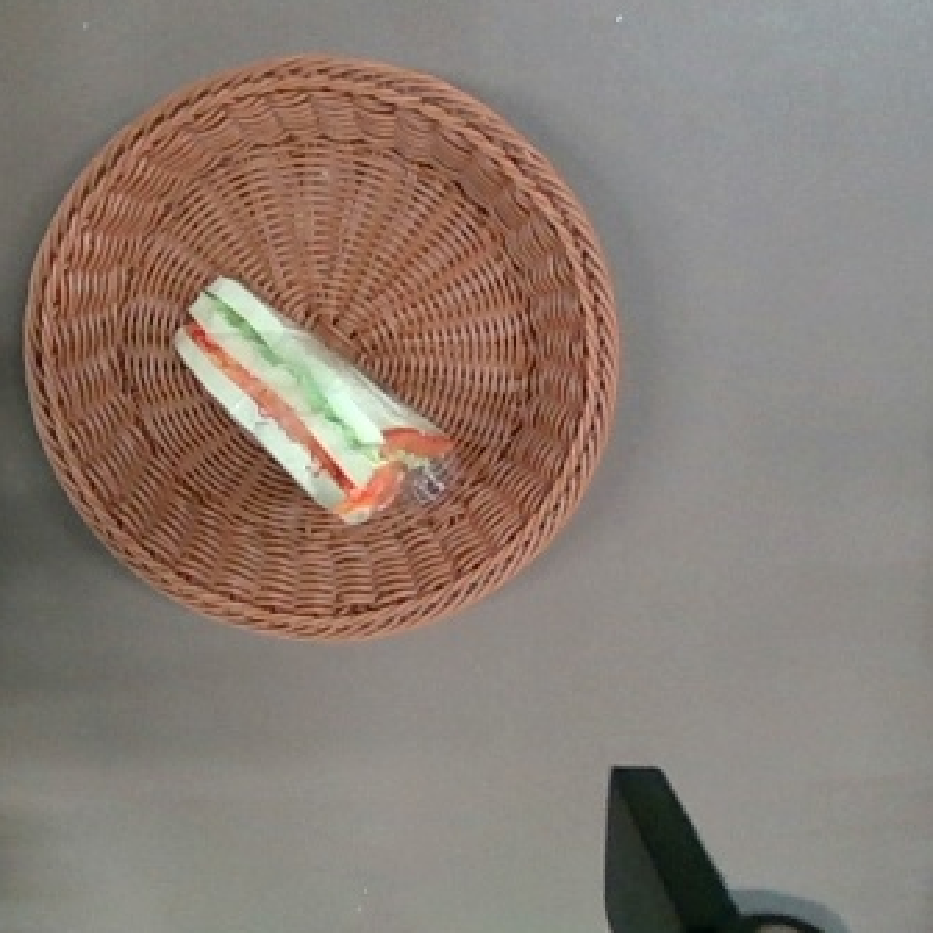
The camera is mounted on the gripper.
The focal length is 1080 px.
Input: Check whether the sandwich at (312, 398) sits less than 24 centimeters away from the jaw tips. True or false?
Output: false
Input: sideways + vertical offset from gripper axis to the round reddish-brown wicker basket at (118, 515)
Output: left by 12.2 centimeters, down by 5.3 centimeters
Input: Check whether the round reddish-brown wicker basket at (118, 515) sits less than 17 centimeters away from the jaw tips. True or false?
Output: false
